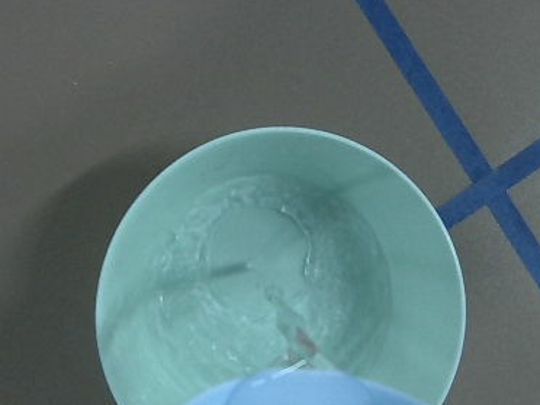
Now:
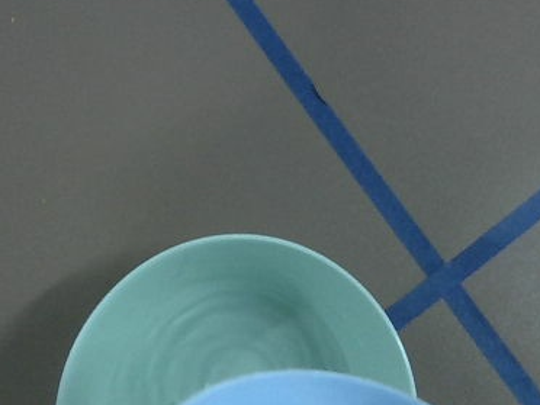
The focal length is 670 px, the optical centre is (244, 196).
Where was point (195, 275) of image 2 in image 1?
[239, 168]
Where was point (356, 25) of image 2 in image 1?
out of view
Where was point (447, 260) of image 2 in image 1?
[494, 167]
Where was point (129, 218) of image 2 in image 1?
[169, 107]
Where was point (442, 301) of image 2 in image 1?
[485, 208]
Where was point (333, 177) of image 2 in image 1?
[382, 75]
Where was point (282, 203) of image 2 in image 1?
[328, 100]
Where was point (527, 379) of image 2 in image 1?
out of view
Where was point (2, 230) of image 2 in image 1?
[35, 113]
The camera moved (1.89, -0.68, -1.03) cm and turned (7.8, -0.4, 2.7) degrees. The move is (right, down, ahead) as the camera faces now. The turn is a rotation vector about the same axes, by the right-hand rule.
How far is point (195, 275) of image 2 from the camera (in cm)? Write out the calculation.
In image 1: (239, 168)
Lens distortion: small
Corrected for the turn = (239, 168) rotated by (-7.8, 0.4, -2.7) degrees = (245, 260)
Disparity in x = 245 - 195 = 50 px
Pixels from centre = 245 - 244 = 1 px
Depth = (focal length × move right - pixels from centre × move ahead) / disparity = (670 × 1.89 - 1 × (-1.03)) / 50 = (1266.3 - (-1.03)) / 50 = 1267.33 / 50 = 25.3 cm
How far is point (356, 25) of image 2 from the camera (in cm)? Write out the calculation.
In image 1: out of view, so can't triangulate
Depth by eye ≈ 30.3 cm
